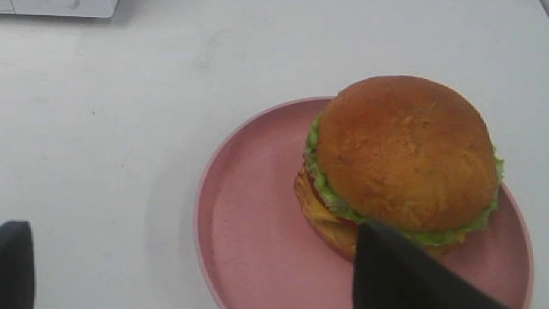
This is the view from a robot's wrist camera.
After a vertical flip (top swapped with bottom), which half of the image would the burger at x=399, y=151 be in, left or right?
Answer:
right
If the gripper must move toward the burger at x=399, y=151, should it shift left or right in the camera image?
Answer:
right
